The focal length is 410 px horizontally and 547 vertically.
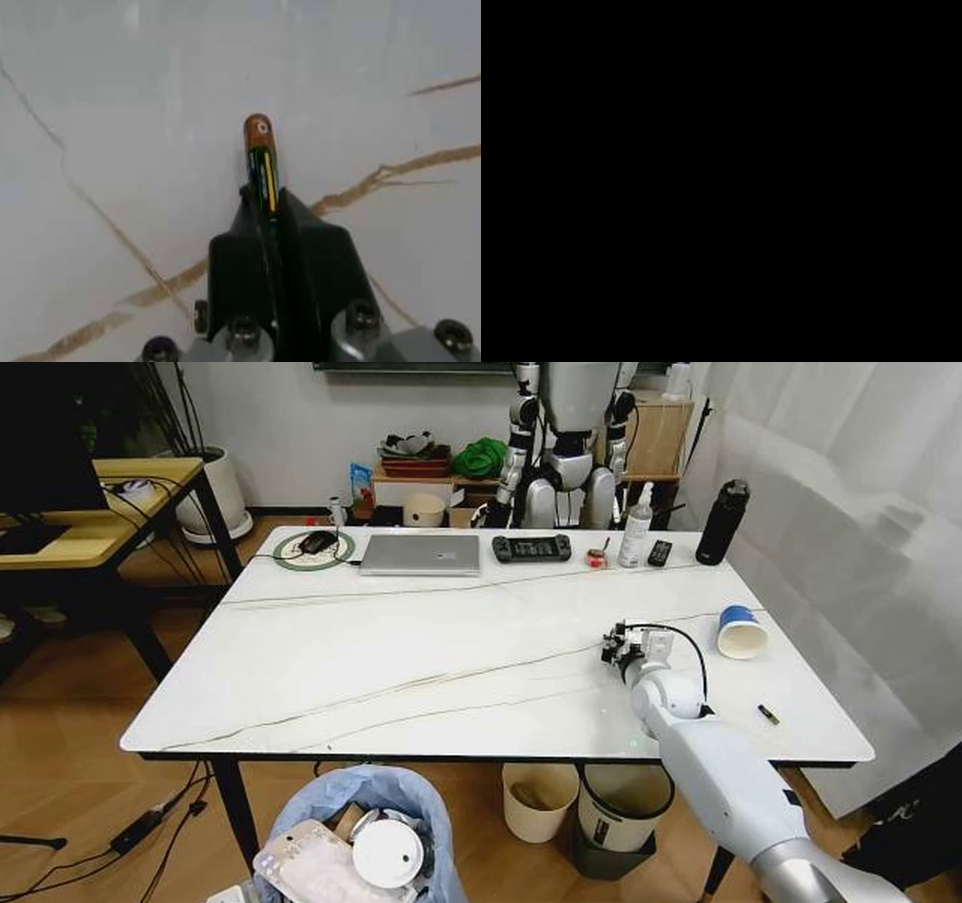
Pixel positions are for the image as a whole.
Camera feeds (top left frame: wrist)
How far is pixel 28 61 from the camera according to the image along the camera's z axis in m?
0.18

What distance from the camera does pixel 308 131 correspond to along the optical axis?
14.8cm

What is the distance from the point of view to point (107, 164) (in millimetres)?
142

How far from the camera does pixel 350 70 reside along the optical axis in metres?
0.17

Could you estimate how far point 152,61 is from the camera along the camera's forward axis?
17.6cm

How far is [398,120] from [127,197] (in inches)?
3.80

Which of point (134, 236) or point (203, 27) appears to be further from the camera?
point (203, 27)

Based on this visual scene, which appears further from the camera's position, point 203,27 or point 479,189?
point 203,27

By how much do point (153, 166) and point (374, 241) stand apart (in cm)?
7.4

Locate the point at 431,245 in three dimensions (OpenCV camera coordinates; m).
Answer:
(0.055, 0.014, 0.119)

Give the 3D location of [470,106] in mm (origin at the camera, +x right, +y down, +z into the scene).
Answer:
(83, -20, 152)

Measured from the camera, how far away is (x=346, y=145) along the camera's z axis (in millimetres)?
143

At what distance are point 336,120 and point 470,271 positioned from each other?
2.29 inches

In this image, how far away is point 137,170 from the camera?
140mm

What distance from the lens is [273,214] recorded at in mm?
127

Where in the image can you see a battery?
(258,149)

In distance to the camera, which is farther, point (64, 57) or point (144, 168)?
point (64, 57)

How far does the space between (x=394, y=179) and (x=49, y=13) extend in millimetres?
172
